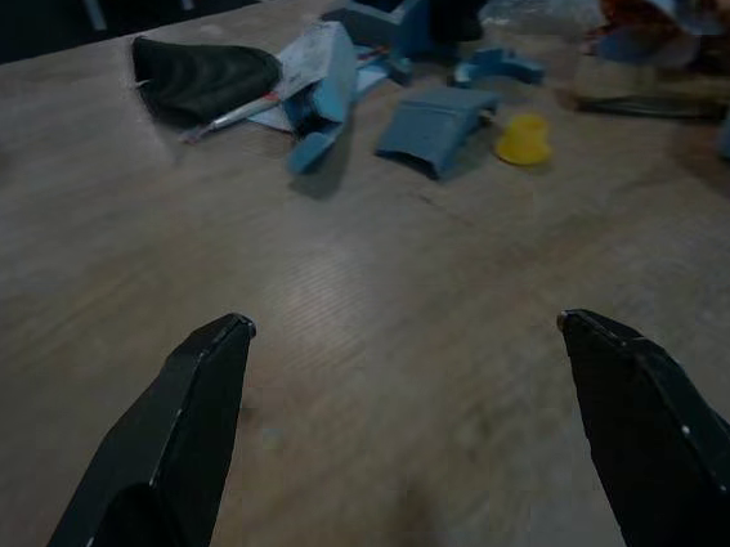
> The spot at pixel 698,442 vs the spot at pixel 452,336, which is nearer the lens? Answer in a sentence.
Of the two, the spot at pixel 698,442 and the spot at pixel 452,336, the one nearest the camera is the spot at pixel 698,442.
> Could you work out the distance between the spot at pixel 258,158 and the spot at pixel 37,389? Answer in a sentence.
A string stretched from the spot at pixel 258,158 to the spot at pixel 37,389 would measure 0.165 m.
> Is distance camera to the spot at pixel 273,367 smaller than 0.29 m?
Yep
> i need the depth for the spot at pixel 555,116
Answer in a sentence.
The distance from the camera to the spot at pixel 555,116 is 0.327 m.
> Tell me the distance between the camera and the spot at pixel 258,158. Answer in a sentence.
The camera is separated from the spot at pixel 258,158 by 0.303 m.
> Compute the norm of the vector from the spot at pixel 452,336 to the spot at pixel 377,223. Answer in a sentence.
The spot at pixel 452,336 and the spot at pixel 377,223 sit about 0.078 m from each other.
